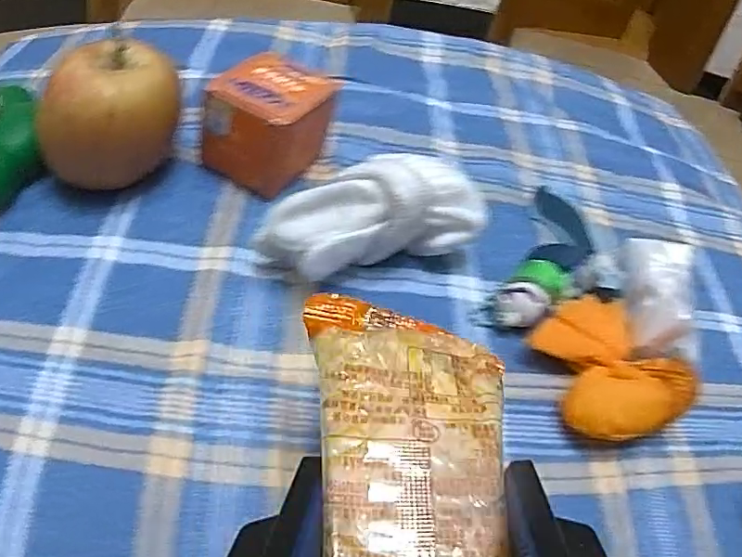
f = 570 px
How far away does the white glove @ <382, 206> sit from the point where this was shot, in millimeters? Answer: about 206 mm
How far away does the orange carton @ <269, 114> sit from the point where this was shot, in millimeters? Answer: about 213 mm
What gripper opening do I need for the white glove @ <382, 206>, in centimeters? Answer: about 3.8 cm
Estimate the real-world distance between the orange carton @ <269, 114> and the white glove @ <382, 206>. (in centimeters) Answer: about 6.3 cm
